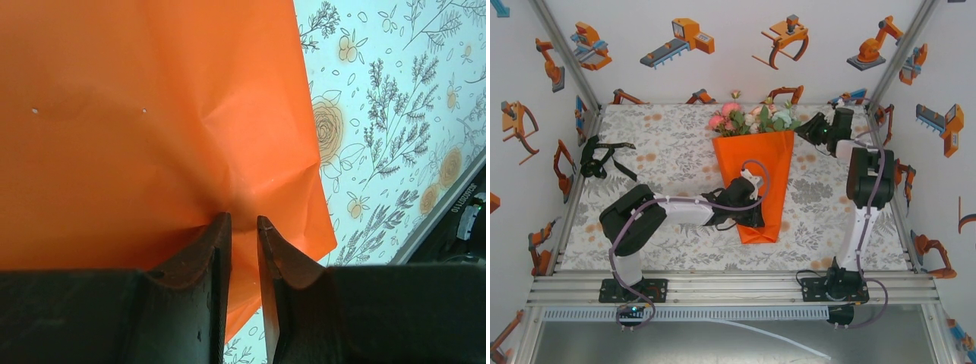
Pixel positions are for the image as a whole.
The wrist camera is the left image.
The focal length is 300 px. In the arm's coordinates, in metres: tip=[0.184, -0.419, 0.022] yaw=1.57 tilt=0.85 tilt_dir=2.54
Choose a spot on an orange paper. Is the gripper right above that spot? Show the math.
Orange paper: pixel (153, 114)
Spot straight below the gripper: (242, 219)
Offset right in the image: about -0.043 m
Offset up in the image: about 0.051 m
Image right, in the arm's axes = (cos(yaw), sin(yaw)) = (cos(1.57), sin(1.57)) = (0.001, 1.000)
Image up, in the arm's axes = (-sin(yaw), cos(yaw)) = (-1.000, 0.001)
Move = offset right * image right + offset up * image up = -0.043 * (0.001, 1.000) + 0.051 * (-1.000, 0.001) = (-0.051, -0.043) m
Goal = tip + move = (0.184, -0.419) + (-0.051, -0.043) = (0.133, -0.462) m
Length of the move = sqrt((-0.051)^2 + (-0.043)^2) = 0.067 m
Lined up (within 0.02 m)? 0.067 >= 0.02, so no
